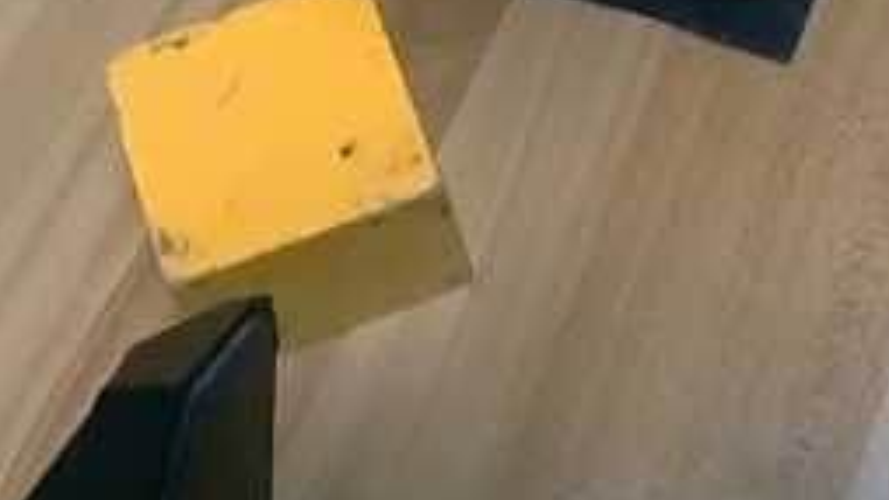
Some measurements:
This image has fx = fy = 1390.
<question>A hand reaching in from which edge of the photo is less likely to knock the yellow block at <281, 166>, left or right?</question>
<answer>Right</answer>
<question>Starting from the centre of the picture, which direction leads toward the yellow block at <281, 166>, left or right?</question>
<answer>Left</answer>
